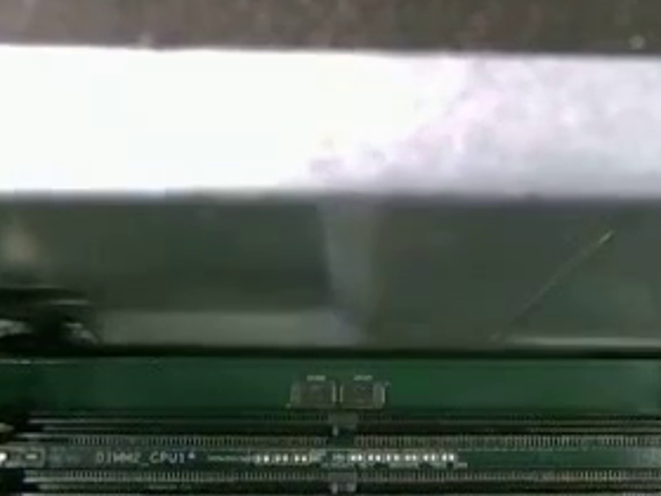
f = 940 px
Which is at a greater distance from the camera, the spot at pixel (83, 22) or the spot at pixel (258, 433)?
spot at pixel (258, 433)
distance from camera to the spot at pixel (581, 291)? (in millimeters)
121
delta depth the spot at pixel (345, 438) vs the spot at pixel (119, 112)? (in millimeters)
139
More than 100 mm between the camera and the spot at pixel (565, 494)? Answer yes or no.
Yes
the depth at the spot at pixel (218, 440)? (in millimeters)
175
In the actual world, the spot at pixel (345, 438) is how far from the spot at pixel (565, 494)? (in millimeters)
41
How far is the spot at pixel (119, 112) away from the spot at pixel (581, 291)? (in millimeters)
98
